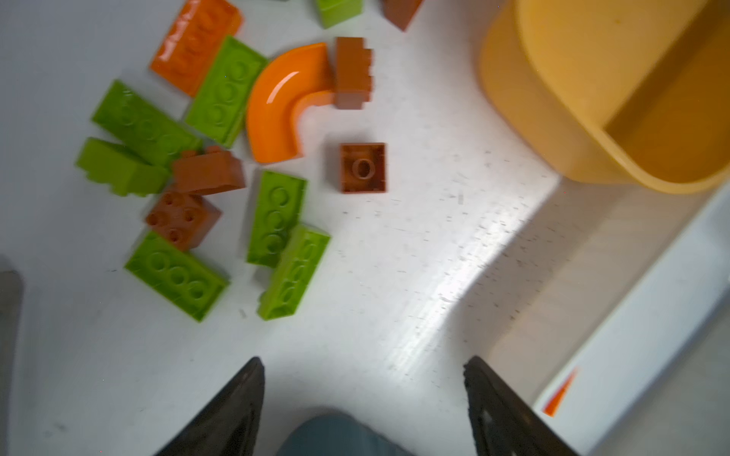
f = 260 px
tool tip to the upturned brown block seen at 362,167 along axis:
11 cm
